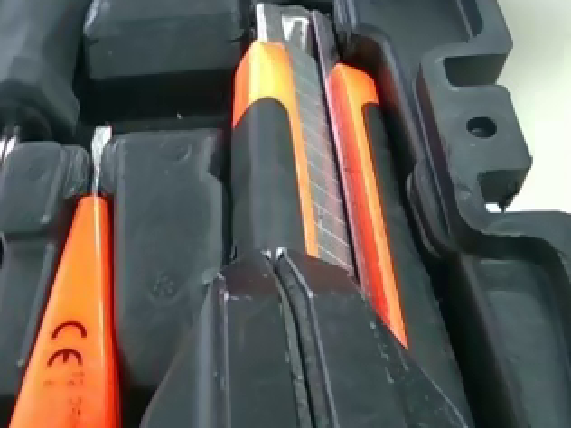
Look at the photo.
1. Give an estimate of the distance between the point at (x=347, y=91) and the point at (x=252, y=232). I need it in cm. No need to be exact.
approximately 4 cm
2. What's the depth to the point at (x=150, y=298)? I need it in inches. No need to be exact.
approximately 4 in
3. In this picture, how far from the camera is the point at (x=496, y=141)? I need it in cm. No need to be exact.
approximately 12 cm
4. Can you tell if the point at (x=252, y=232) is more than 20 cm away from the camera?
no
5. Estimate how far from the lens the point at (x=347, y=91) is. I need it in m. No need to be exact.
approximately 0.14 m
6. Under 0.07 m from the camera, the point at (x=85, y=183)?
no
